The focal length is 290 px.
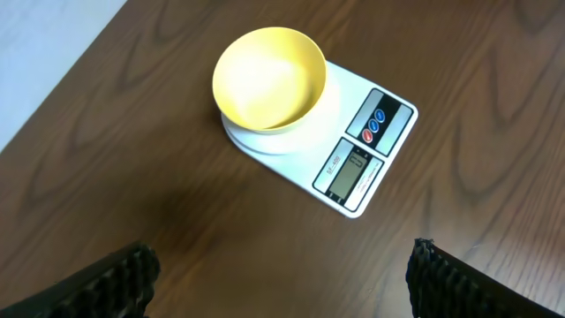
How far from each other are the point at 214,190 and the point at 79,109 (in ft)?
0.82

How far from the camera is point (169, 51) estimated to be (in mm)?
426

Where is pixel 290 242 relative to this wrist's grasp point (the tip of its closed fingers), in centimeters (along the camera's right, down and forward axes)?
(0.8, 5.9, 22.4)

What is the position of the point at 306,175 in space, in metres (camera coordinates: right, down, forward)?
(0.024, 0.018, 0.318)

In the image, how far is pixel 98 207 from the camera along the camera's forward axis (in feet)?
1.19

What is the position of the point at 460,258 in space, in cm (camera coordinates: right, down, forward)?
(18.1, 10.2, 29.3)

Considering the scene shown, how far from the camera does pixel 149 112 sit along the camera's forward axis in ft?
1.30

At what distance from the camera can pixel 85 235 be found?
354mm

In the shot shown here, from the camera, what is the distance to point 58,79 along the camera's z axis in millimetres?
437

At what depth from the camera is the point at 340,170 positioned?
318mm

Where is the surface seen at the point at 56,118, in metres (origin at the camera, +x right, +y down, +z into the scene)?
(-0.334, -0.059, 0.416)

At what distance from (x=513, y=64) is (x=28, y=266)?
650 mm

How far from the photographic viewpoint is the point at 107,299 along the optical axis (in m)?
0.08

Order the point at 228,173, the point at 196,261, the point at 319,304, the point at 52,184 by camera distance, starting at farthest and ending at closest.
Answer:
the point at 52,184, the point at 228,173, the point at 196,261, the point at 319,304

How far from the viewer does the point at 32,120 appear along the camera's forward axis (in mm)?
422

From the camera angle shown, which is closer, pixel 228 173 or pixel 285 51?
pixel 285 51

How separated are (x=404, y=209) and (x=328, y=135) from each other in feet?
0.38

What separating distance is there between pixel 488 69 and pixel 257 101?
0.29 m

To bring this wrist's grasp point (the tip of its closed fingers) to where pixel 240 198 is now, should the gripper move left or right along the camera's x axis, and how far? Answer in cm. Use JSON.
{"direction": "left", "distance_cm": 5.2}

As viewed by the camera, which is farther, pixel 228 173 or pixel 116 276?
pixel 228 173

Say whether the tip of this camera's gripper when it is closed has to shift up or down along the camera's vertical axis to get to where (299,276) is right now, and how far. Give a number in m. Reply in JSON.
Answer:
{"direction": "down", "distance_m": 0.092}

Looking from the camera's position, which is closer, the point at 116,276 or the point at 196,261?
the point at 116,276

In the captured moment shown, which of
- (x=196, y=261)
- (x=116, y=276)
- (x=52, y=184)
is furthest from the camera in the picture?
(x=52, y=184)

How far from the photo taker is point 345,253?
308 mm

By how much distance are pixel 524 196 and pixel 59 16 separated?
0.63 metres

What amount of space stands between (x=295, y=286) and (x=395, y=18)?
1.208 feet

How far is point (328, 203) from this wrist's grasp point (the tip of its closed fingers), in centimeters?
22.0
